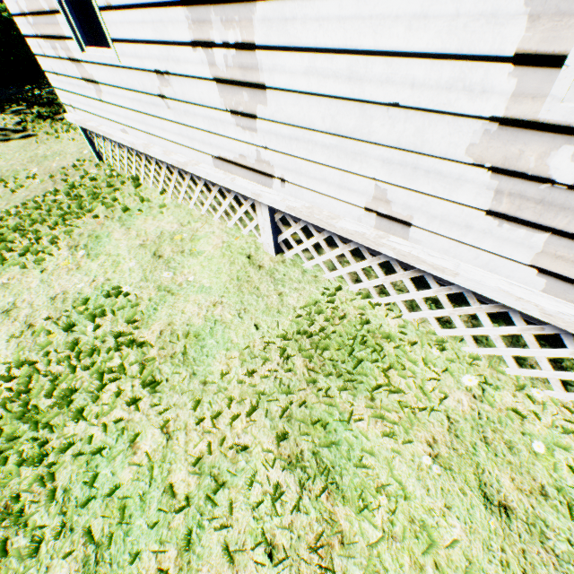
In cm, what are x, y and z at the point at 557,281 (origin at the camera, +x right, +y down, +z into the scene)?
(153, -3, 163)

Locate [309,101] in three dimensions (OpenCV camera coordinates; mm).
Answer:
(158, -1277, 1979)

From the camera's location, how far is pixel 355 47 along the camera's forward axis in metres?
1.60

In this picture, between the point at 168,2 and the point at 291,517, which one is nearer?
the point at 291,517

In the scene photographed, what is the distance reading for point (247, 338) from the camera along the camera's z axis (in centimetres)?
275

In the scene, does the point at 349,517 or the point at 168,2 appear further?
the point at 168,2

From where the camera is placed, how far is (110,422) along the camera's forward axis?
92.0 inches

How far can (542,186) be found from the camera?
1.42m

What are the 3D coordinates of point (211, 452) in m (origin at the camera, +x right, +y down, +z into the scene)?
(-0.55, 1.21, 2.10)

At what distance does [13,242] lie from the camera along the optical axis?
388cm

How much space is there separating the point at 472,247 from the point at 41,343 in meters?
3.83

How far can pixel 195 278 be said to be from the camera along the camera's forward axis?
340 cm

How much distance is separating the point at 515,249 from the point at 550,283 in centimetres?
28

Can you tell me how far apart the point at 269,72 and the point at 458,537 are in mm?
3259

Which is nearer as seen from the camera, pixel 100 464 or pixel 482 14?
pixel 482 14

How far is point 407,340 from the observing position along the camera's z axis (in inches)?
103

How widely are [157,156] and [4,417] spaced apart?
3.21 m

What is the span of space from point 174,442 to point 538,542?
2.41 metres

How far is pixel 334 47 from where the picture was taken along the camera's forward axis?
1.67 metres

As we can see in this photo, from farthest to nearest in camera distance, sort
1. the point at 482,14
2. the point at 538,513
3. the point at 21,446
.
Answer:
the point at 21,446 → the point at 538,513 → the point at 482,14

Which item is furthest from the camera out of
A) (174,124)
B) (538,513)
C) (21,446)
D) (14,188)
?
(14,188)

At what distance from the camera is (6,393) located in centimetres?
263

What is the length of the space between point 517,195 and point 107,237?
4610 millimetres
